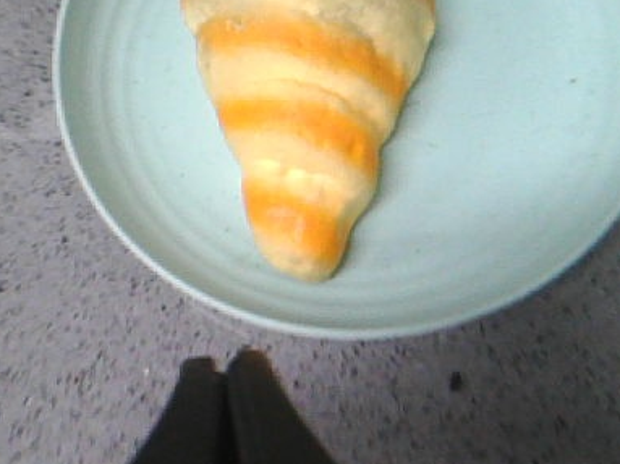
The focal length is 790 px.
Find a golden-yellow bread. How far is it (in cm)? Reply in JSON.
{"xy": [310, 13], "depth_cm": 24.1}
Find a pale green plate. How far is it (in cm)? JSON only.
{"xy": [525, 143], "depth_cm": 26.5}
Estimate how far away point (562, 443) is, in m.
0.239
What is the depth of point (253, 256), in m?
0.264
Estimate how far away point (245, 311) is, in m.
0.238
